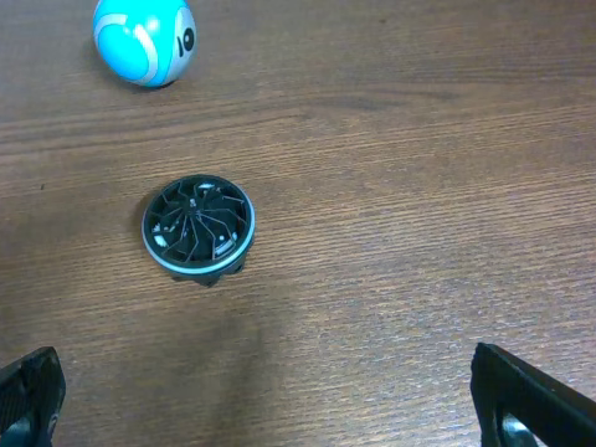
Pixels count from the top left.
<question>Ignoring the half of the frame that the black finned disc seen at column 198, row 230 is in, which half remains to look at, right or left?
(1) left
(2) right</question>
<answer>(2) right</answer>
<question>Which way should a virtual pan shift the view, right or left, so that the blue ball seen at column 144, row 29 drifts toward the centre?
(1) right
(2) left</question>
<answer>(2) left</answer>
